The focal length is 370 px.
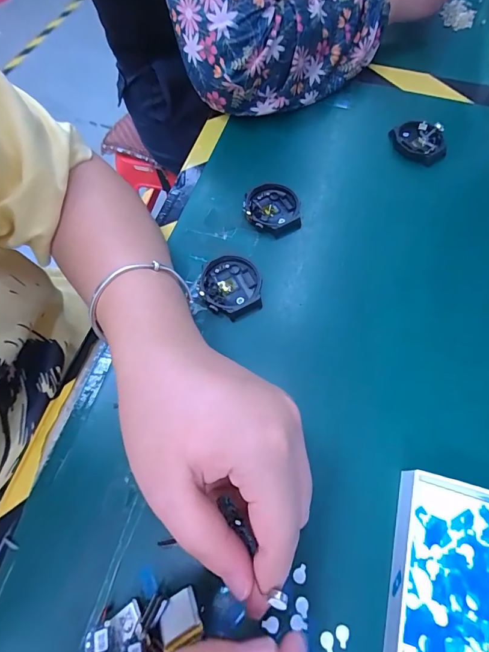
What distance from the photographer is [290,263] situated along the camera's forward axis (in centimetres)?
30.7

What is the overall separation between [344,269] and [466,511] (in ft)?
0.598

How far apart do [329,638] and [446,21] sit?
66.7 centimetres

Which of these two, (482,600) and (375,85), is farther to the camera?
(375,85)

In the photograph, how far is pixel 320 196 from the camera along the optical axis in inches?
13.05

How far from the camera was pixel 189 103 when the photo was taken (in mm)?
522

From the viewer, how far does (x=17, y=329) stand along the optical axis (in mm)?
268

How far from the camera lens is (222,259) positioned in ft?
0.994

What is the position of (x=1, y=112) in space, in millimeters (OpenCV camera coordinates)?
(-146, -130, 211)

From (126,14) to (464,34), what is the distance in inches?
18.45

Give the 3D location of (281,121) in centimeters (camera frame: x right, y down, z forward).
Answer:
(4.1, -22.2, 36.9)

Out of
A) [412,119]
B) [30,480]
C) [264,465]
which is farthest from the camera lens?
[412,119]

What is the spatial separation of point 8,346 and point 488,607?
13.09 inches

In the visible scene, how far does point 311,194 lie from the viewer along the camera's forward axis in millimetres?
331

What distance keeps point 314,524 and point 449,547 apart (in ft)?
0.260

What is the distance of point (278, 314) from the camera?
0.291 meters

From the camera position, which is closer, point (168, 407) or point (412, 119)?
point (168, 407)

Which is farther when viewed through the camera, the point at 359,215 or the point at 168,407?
the point at 359,215

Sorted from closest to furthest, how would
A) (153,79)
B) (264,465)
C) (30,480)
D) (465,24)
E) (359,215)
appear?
(264,465)
(30,480)
(359,215)
(465,24)
(153,79)

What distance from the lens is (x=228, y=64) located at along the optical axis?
0.315m

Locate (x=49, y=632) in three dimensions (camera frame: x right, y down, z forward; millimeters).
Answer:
(-104, 162, 226)

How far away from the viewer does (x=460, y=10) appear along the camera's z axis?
451mm

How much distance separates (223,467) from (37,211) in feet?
0.661
